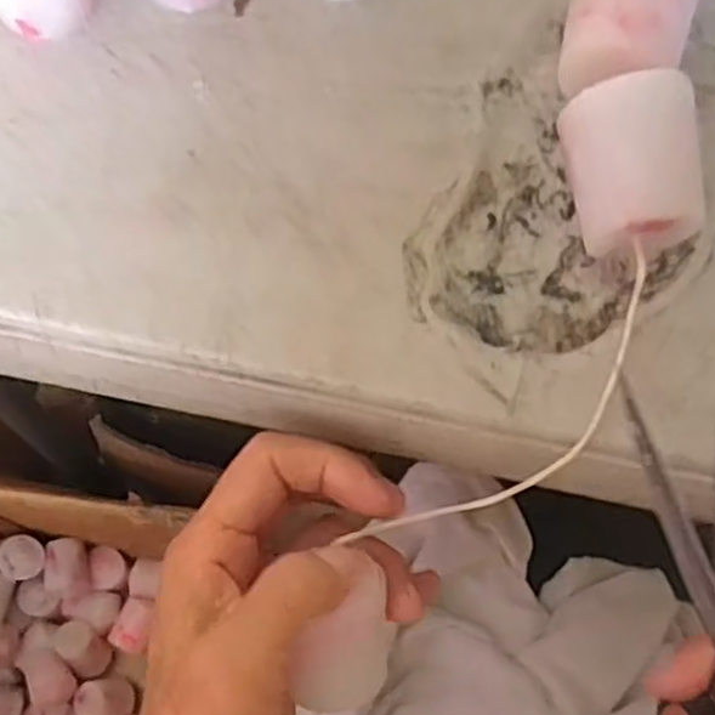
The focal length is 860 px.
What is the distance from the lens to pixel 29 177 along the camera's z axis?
11.06 inches

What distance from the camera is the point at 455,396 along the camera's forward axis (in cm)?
26.0

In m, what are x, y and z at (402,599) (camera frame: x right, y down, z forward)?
(0.015, 0.079, 0.268)

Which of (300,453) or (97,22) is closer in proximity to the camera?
(300,453)

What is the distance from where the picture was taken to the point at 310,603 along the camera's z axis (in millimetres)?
226

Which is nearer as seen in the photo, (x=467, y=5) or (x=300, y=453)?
(x=300, y=453)

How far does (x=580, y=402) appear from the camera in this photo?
257 millimetres

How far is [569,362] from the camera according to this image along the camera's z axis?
0.26m

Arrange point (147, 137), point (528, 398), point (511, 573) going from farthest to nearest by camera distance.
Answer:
point (511, 573), point (147, 137), point (528, 398)

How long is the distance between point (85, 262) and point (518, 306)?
0.440 ft

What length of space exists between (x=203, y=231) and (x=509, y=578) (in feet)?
0.69

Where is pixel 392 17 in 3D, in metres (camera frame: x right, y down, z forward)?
(0.011, -0.108, 0.307)

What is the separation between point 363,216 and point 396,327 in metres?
0.04

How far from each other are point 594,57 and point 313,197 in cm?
9.2

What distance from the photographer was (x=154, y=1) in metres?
0.30

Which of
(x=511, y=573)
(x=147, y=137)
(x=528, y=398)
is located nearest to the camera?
(x=528, y=398)

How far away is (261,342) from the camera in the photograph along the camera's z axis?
10.31 inches

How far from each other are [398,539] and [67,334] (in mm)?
188

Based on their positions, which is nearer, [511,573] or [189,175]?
[189,175]

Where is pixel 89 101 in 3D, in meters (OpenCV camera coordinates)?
(-0.085, -0.078, 0.290)

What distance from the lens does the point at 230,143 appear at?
286 millimetres

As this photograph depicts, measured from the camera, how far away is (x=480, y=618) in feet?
1.22

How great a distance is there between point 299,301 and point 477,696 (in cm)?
20.5
